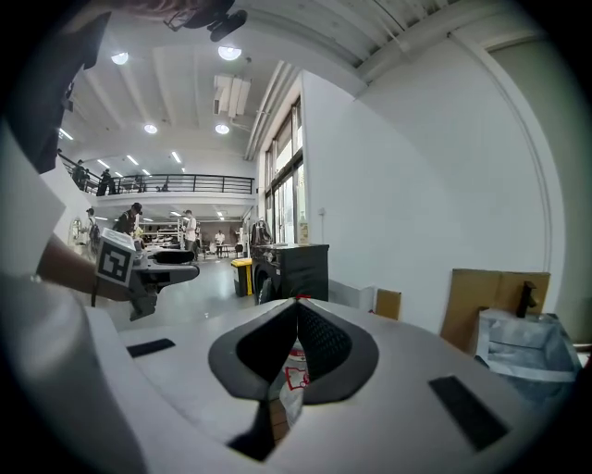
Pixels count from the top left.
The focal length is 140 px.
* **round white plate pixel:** not visible
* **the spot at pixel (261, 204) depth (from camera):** 18.2 ft
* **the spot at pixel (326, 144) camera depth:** 5.4 ft
